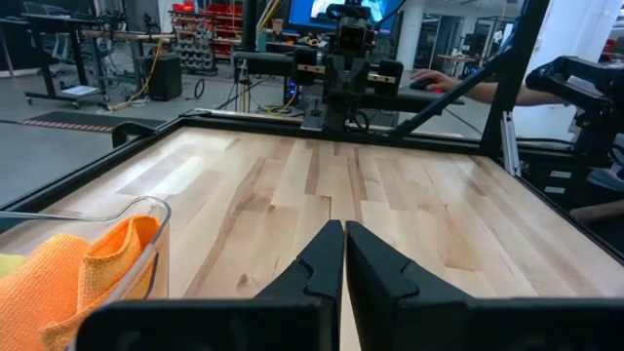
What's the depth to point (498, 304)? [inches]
It's roughly 1.4 inches from the lens.
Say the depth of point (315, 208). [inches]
14.1 inches or so.
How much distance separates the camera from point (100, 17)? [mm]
It's roughly 3101 millimeters from the lens.
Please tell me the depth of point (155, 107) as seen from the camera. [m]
I'd estimate 2.803 meters.
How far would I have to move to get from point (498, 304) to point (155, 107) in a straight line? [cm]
Straight line: 318.7 centimeters.
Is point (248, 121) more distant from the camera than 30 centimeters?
Yes
